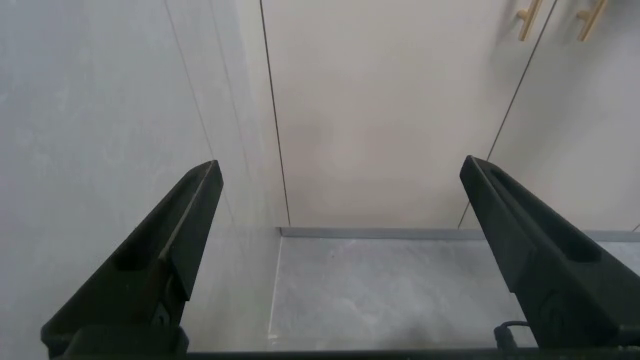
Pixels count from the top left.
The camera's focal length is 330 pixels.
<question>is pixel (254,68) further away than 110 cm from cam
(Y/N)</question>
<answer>N</answer>
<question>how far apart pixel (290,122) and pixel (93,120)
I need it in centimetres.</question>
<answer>41.2</answer>
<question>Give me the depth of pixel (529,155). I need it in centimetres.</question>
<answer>62.8</answer>
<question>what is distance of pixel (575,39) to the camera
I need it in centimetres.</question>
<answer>47.1</answer>
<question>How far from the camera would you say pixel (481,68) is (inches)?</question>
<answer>19.6</answer>
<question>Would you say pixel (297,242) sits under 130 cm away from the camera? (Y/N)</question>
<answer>Y</answer>
